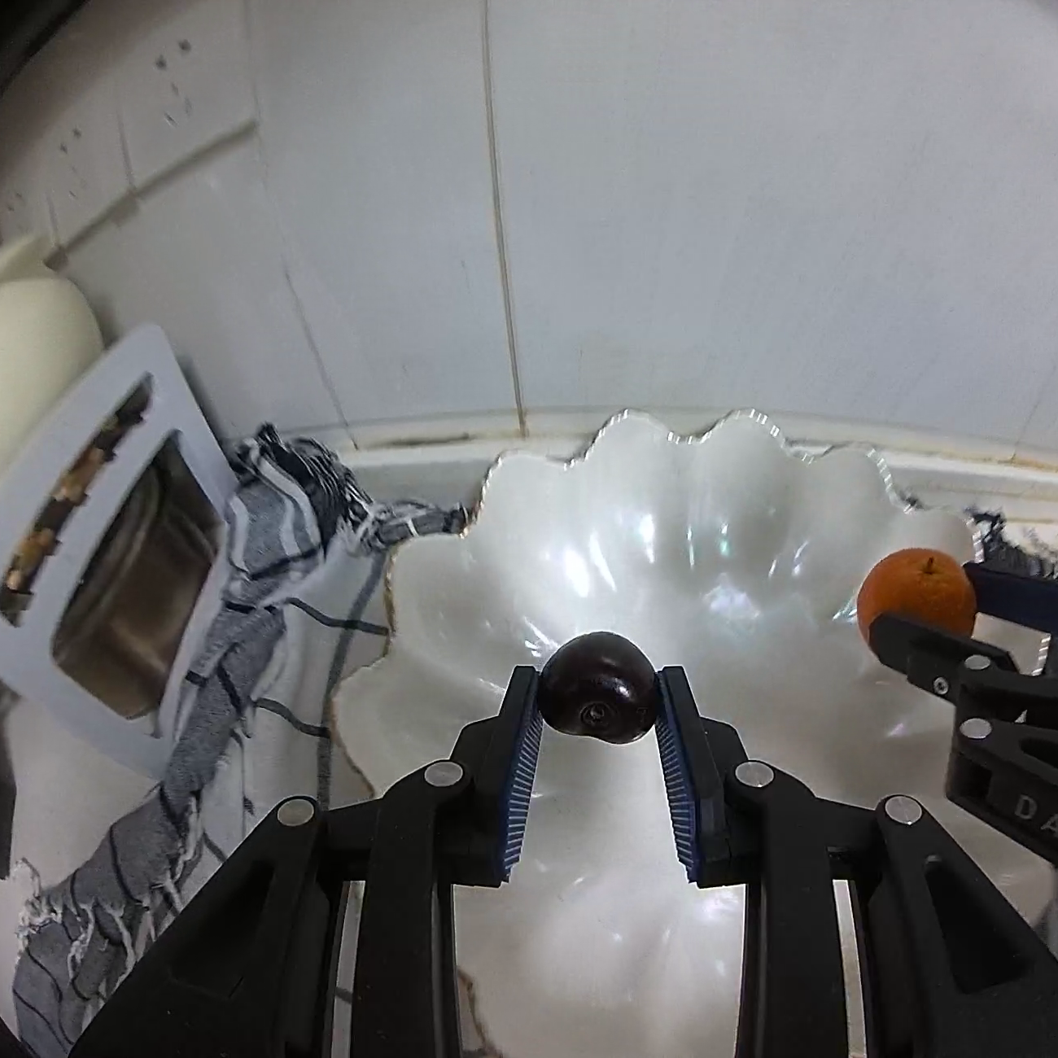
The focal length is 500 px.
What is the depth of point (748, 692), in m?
0.21
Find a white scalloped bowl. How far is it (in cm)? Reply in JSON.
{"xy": [685, 522], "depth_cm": 24.4}
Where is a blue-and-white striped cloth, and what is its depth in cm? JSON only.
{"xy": [270, 587], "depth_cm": 22.7}
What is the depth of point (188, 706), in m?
0.18
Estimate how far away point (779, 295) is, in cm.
20.3
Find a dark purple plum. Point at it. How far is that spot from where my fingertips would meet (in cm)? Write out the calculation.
Where the fingertips would meet: at (595, 683), depth: about 13.1 cm
Dark purple plum: at (600, 688), depth: about 10.8 cm
Forward = object depth - fingertip depth = 10.8 - 13.1 = -2.3 cm
Right of the fingertips: about 0.1 cm
Down from the fingertips: about -0.5 cm
Straight-line distance = sqrt(forward^2 + right^2 + down^2) = sqrt((-2.3)^2 + 0.1^2 + (-0.5)^2) = 2.4 cm
